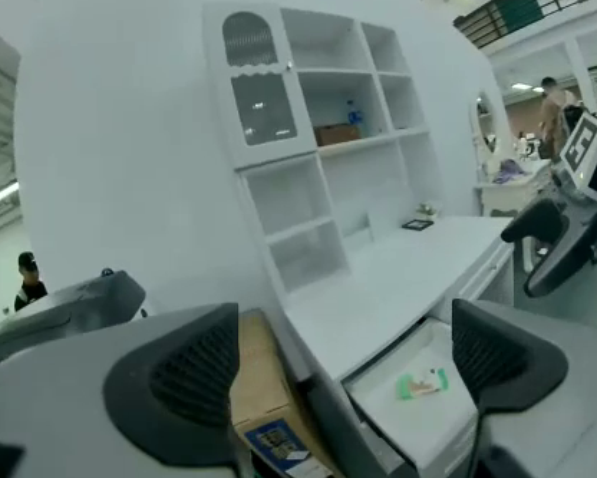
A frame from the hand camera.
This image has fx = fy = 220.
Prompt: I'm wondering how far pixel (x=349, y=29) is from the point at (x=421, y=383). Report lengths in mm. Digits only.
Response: 1560

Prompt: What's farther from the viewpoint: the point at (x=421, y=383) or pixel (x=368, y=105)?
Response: pixel (x=368, y=105)

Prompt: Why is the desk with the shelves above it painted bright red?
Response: The desk isn't red; it is white.

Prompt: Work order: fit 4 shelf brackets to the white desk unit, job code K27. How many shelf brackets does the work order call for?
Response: The work order calls for 4 shelf brackets.

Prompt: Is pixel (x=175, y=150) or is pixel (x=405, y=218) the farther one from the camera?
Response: pixel (x=405, y=218)

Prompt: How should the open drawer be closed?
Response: Push its front in gently.

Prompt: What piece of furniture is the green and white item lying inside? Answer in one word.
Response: Drawer

